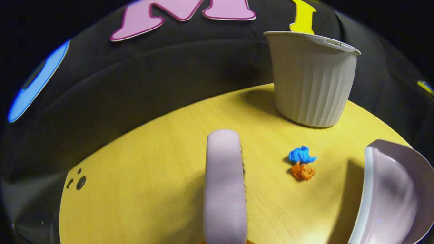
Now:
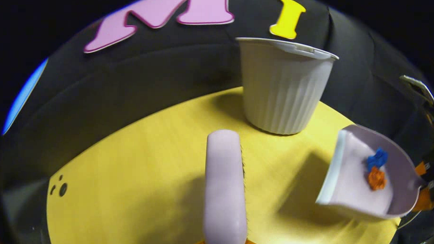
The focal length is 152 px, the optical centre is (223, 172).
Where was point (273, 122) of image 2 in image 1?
[307, 115]
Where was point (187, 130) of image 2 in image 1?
[219, 123]
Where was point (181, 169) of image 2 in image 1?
hidden
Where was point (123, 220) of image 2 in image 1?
[145, 214]
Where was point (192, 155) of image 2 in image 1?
hidden
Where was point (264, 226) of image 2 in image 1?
[307, 220]
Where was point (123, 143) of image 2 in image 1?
[150, 136]
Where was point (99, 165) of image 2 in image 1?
[122, 158]
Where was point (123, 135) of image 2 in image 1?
[149, 129]
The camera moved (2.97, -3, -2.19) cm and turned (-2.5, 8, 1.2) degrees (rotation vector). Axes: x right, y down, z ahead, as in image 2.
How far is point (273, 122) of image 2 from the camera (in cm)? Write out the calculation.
Match in image 1: (307, 115)
Lens distortion: too large to triangulate
Estimated depth ≈ 30.6 cm
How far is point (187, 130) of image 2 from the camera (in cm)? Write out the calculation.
Match in image 1: (219, 123)
Lens distortion: too large to triangulate
Estimated depth ≈ 36.4 cm
